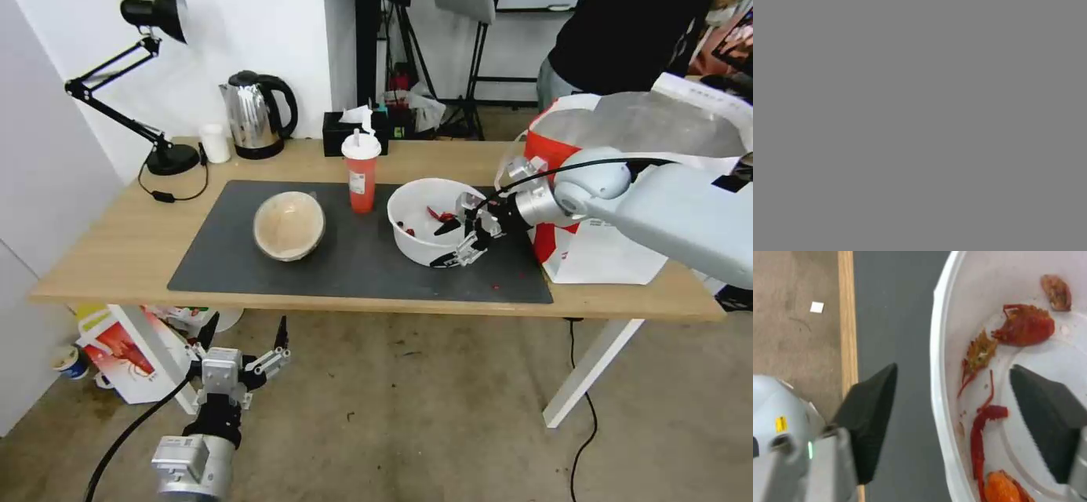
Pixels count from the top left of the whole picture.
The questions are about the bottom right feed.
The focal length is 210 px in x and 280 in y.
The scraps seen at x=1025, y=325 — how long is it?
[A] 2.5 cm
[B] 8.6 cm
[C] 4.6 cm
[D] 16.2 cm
[C]

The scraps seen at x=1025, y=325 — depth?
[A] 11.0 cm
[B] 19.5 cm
[B]

